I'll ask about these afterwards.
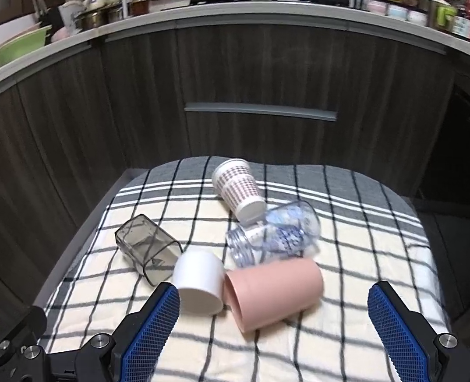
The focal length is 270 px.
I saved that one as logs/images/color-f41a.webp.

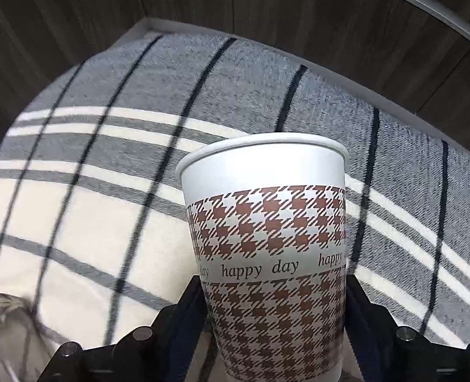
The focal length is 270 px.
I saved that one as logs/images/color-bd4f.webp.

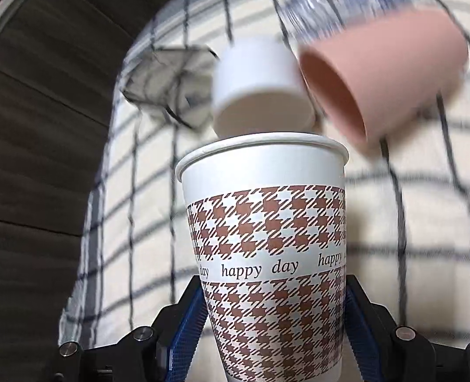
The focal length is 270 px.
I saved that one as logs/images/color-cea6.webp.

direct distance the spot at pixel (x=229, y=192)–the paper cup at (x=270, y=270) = 3 centimetres.
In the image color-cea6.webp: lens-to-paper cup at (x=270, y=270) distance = 8 centimetres.
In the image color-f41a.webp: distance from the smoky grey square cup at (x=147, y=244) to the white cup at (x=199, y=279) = 10 centimetres.
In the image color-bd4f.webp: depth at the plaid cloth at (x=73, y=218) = 16 centimetres.
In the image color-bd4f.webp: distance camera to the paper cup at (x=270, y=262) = 8 centimetres.
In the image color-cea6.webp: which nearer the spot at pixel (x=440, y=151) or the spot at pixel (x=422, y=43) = The spot at pixel (x=422, y=43).
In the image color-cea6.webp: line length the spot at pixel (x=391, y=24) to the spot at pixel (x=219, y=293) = 17 centimetres.
